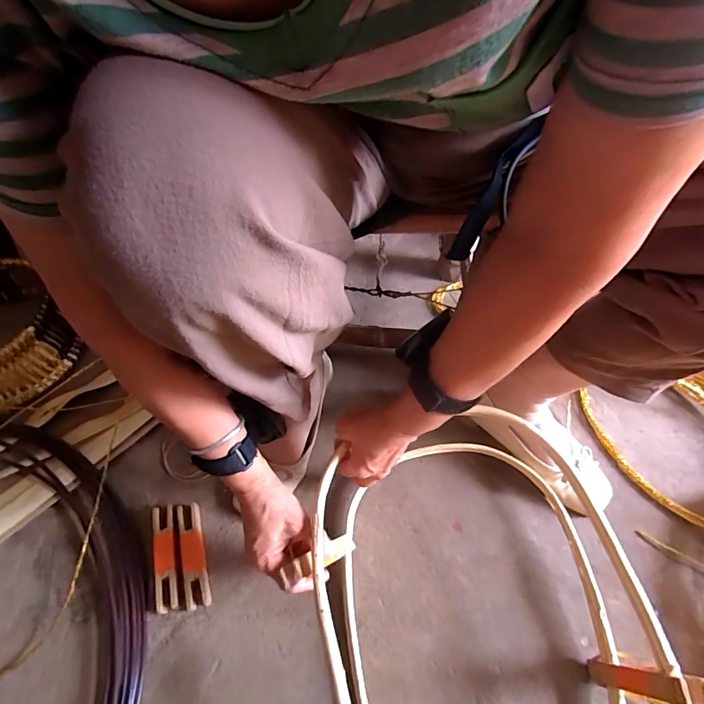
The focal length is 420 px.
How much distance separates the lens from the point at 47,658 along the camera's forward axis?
1.500ft

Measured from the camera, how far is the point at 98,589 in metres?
0.499

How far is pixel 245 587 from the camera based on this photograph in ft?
1.608

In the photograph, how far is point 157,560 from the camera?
1.608ft

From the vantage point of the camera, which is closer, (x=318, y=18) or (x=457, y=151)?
(x=318, y=18)

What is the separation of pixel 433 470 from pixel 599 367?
0.255 metres

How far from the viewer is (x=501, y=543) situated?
0.512 meters

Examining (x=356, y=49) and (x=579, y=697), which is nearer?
(x=356, y=49)

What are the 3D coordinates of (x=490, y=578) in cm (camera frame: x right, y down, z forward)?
(16.4, 26.7, 49.2)

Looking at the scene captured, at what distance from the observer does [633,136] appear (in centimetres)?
17.4

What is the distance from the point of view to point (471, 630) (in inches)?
18.23

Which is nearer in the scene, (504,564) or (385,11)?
(385,11)

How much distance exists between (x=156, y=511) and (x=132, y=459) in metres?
0.101

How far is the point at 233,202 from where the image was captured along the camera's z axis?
15.9 centimetres

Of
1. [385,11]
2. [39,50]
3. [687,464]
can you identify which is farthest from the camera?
[687,464]

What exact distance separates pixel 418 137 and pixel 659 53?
7.56 inches

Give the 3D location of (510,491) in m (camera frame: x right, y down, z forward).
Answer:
(0.210, 0.185, 0.551)

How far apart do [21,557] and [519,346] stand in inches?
25.16

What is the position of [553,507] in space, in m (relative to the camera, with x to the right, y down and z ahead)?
(0.246, 0.190, 0.508)

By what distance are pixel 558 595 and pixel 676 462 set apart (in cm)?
26.4

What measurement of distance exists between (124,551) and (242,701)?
22.2cm

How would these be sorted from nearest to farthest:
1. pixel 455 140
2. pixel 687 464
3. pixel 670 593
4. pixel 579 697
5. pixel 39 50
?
pixel 39 50, pixel 455 140, pixel 579 697, pixel 670 593, pixel 687 464

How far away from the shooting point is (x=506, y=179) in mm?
314
